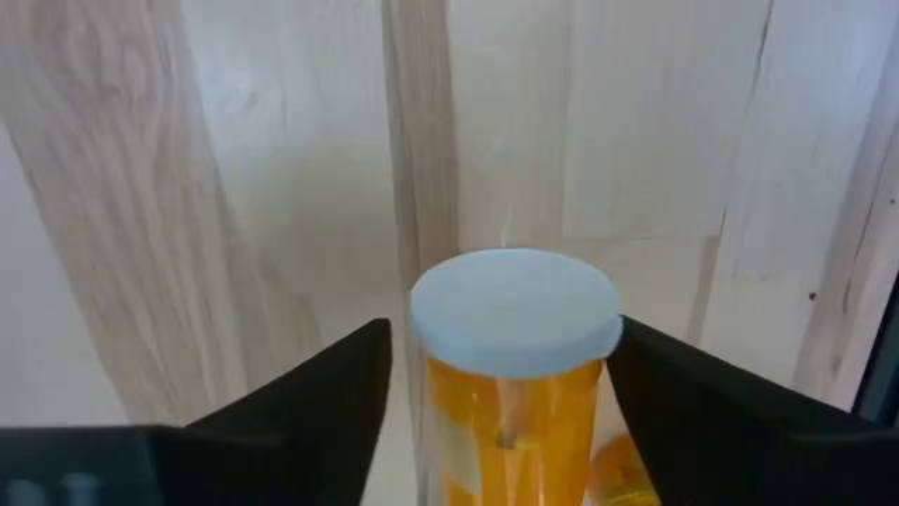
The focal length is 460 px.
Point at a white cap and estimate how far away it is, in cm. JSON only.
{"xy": [516, 308], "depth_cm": 8.5}
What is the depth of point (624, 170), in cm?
11.4
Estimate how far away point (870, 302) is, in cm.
13.2
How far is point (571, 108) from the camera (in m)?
0.108
